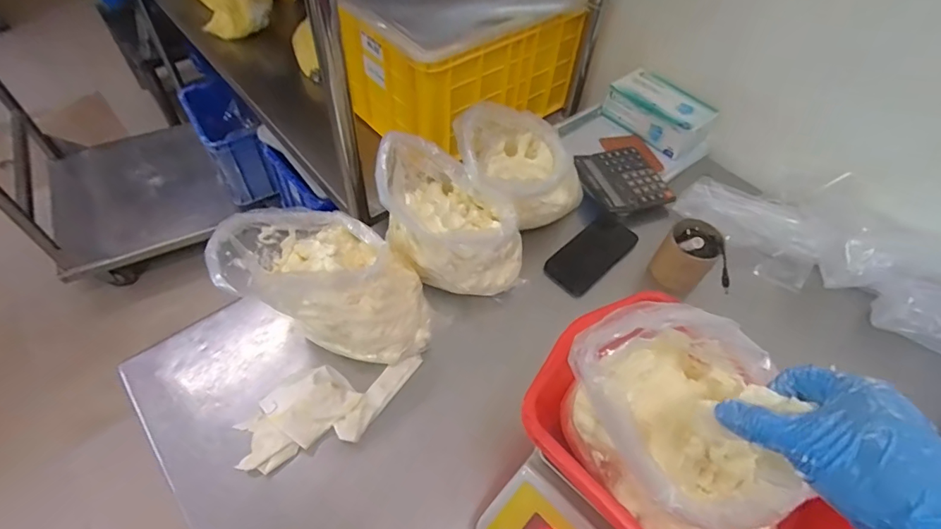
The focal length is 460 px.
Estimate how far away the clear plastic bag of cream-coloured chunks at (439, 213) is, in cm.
64.4
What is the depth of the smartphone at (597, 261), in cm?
78.2
